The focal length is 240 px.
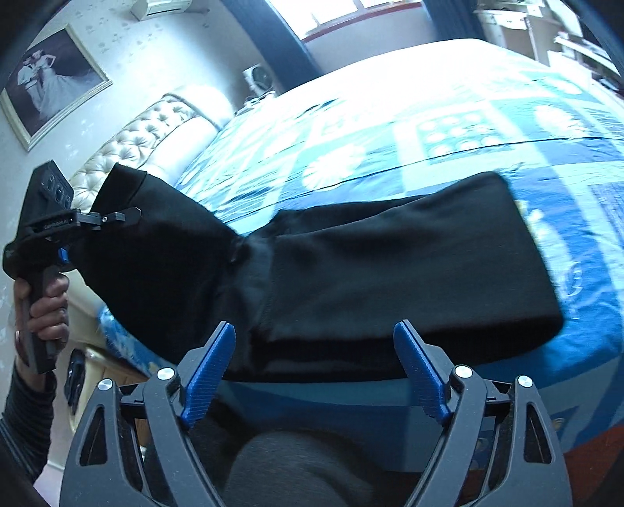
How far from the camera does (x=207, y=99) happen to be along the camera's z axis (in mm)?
1378

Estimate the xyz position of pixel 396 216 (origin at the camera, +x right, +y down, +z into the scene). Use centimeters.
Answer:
(7.9, -4.5, 22.2)

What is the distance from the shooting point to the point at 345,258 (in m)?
0.23

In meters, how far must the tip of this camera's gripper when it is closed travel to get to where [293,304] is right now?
0.11

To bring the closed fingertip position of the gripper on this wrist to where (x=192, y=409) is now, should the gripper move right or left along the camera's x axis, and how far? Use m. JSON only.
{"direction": "left", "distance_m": 0.043}

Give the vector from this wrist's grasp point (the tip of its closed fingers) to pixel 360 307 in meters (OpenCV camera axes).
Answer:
(0.037, 0.002, 0.069)

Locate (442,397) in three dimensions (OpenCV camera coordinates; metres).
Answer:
(0.044, 0.047, 0.064)

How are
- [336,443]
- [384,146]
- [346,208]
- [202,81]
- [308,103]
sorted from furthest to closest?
[202,81], [308,103], [384,146], [346,208], [336,443]

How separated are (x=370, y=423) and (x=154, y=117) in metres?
1.79

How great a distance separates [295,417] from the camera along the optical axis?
191 millimetres

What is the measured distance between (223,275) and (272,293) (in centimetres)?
8.8

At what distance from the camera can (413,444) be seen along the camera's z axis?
13.3cm

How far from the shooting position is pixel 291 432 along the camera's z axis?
0.595 ft

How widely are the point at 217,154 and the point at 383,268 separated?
1.14 meters

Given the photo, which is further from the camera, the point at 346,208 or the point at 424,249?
the point at 346,208

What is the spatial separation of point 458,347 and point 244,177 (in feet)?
2.06

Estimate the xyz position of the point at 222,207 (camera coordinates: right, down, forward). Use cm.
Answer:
(-23.5, -13.8, 56.1)

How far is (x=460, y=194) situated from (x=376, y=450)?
23.9cm

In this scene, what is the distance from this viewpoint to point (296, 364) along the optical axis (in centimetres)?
20.9

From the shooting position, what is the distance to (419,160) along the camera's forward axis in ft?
1.02

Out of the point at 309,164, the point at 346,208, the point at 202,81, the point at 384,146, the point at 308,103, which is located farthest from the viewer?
the point at 202,81

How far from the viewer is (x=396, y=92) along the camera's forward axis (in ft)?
1.68

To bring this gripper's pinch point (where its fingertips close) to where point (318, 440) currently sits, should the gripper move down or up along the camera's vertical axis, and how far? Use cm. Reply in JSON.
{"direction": "down", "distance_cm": 12.0}

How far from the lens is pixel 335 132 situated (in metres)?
0.50

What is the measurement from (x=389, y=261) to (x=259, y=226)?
0.27 meters

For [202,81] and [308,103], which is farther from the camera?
[202,81]
